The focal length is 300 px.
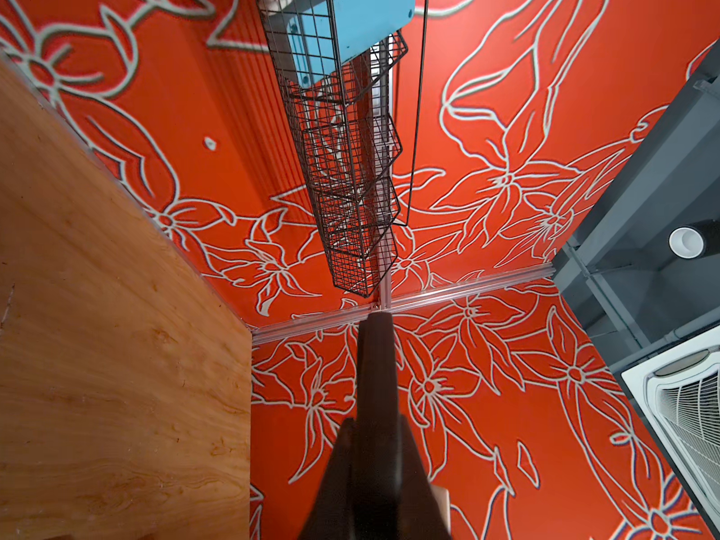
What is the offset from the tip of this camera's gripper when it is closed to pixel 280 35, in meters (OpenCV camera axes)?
(-0.064, -0.219, 0.135)

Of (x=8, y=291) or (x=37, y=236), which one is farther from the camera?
(x=37, y=236)

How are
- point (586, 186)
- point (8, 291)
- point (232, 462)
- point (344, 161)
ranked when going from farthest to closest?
point (586, 186)
point (232, 462)
point (344, 161)
point (8, 291)

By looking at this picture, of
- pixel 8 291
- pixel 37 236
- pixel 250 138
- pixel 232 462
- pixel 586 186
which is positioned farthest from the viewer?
pixel 586 186

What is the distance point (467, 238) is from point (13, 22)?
2.557 ft

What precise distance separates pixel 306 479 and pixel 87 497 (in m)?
0.52

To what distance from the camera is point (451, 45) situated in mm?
394

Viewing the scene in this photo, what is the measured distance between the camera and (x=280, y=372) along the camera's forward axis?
0.87 metres

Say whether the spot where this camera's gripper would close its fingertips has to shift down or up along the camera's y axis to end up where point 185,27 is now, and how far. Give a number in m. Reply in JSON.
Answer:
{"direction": "up", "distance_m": 0.301}

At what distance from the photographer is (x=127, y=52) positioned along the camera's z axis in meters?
0.34

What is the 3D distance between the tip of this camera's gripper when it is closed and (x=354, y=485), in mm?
34

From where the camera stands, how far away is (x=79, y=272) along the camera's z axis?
1.128 feet

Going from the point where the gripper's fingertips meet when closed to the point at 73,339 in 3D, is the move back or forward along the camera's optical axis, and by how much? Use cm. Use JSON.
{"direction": "forward", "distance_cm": 22.6}

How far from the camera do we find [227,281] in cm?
70.1

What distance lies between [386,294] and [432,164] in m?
0.39

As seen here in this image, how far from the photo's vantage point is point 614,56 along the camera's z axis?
444 millimetres

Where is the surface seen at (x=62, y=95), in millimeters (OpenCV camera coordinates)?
(-352, -194, 359)

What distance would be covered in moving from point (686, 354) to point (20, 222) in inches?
101.07

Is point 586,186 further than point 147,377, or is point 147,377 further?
point 586,186

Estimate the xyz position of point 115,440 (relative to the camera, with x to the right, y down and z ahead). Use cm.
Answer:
(-27.6, 18.0, 35.3)

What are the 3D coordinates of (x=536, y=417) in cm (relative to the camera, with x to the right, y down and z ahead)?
(44.0, 34.3, 75.4)

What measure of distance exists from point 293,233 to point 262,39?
1.075 feet

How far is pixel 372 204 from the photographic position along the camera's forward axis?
0.57m

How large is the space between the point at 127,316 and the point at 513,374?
0.85m

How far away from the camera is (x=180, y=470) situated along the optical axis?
1.490ft

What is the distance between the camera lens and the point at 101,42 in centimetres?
32.9

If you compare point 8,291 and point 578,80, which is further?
point 578,80
